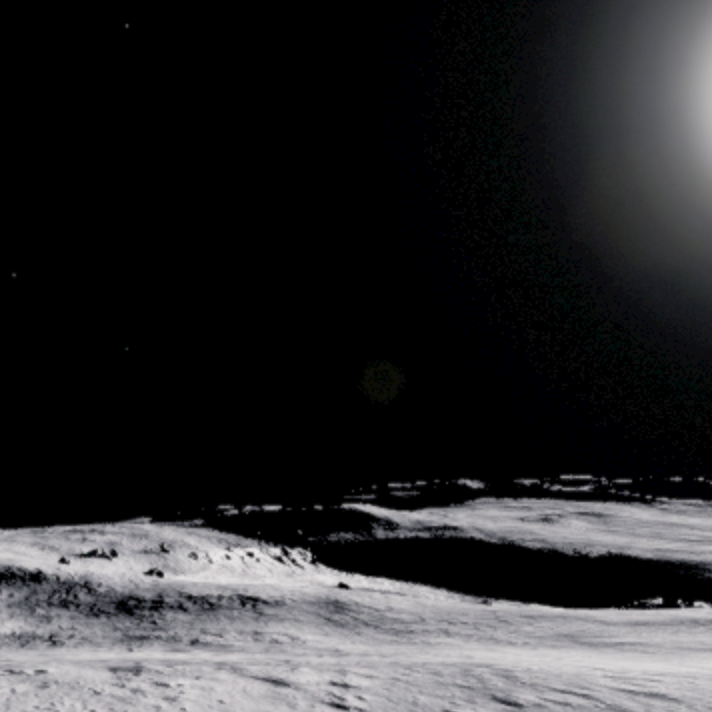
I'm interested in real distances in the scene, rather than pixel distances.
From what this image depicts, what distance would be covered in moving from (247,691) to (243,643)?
101 feet

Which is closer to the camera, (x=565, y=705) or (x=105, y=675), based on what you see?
(x=565, y=705)

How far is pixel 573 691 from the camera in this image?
18.4m

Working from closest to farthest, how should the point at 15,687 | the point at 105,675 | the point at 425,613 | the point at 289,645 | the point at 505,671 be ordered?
the point at 15,687 → the point at 105,675 → the point at 505,671 → the point at 289,645 → the point at 425,613

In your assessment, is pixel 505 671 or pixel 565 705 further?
pixel 505 671

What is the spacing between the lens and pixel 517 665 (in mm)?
25780

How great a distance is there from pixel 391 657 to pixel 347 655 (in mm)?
3251

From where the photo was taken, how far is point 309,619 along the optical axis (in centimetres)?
5494

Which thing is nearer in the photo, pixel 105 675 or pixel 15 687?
pixel 15 687

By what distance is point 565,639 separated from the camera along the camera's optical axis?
45458 millimetres

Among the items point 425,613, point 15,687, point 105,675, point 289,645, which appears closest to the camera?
point 15,687

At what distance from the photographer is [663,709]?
1647 cm

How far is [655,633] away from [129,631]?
41461mm

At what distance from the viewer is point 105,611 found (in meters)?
59.3

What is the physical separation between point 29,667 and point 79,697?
8671 mm

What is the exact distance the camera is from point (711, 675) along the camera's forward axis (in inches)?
928

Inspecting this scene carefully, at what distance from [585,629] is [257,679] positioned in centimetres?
3977

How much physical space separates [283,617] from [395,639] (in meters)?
13.2

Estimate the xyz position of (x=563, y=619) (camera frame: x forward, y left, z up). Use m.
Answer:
(55.63, -17.73, -23.76)

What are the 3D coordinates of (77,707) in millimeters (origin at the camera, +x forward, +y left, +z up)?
(14279, 7128, -9118)

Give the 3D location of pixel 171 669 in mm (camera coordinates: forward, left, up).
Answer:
(20035, 6417, -11078)

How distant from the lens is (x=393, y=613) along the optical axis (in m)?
59.3

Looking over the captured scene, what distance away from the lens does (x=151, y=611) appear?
5834 cm
